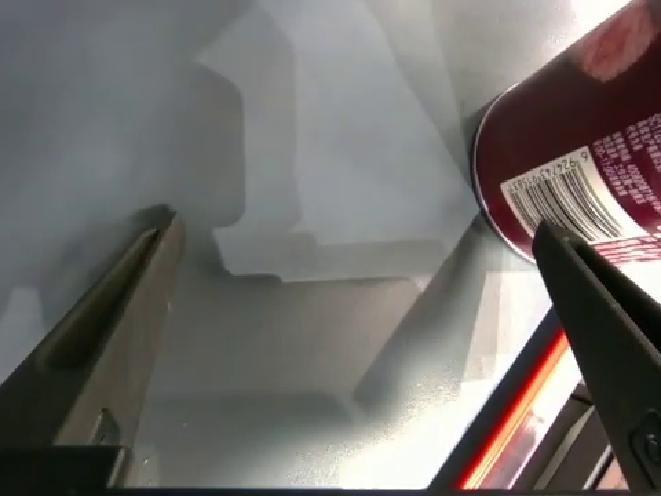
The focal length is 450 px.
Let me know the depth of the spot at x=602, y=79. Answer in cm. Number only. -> 10.1
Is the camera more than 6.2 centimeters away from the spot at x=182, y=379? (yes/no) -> Yes
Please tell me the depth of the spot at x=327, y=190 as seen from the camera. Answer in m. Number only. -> 0.136
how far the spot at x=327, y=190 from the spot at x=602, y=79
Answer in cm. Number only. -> 7.4
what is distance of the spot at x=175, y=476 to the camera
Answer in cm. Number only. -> 11.7
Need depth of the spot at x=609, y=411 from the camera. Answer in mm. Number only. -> 94
